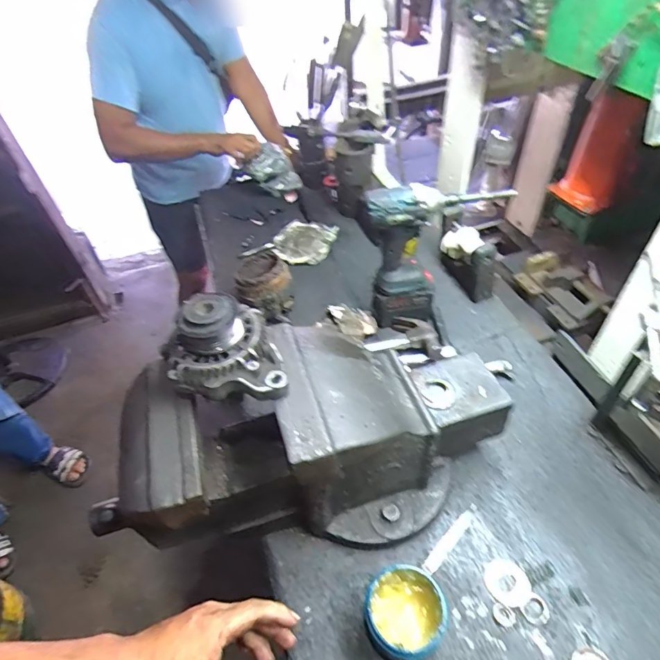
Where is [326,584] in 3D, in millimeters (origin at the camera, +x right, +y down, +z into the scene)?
(-4, 346, 604)

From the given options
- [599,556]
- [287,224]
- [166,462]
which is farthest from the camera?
[287,224]

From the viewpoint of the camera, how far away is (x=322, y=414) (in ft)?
1.589

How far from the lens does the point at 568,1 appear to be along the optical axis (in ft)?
2.416

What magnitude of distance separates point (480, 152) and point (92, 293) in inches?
80.51

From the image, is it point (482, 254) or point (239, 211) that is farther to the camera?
point (239, 211)

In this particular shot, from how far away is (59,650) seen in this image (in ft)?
1.291

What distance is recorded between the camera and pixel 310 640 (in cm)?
56.1

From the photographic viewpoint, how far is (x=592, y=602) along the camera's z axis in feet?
1.870

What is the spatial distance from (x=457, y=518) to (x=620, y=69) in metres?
0.725

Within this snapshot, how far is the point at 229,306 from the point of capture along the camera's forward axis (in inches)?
18.65

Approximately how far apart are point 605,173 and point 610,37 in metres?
0.317

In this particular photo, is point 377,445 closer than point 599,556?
Yes

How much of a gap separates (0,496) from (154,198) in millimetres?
1145

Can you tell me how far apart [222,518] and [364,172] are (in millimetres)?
789

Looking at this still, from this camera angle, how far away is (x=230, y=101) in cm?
141.2

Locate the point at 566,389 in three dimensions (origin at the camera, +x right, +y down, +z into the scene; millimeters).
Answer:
(437, 111, 821)

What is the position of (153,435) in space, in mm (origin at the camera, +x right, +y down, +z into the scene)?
(-188, 113, 474)

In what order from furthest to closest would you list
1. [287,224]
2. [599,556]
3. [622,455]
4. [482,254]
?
[287,224] → [482,254] → [622,455] → [599,556]

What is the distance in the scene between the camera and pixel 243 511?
58.6 cm

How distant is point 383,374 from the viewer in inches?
23.28

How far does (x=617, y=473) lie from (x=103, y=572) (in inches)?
58.01

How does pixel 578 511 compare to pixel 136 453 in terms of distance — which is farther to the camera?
pixel 578 511
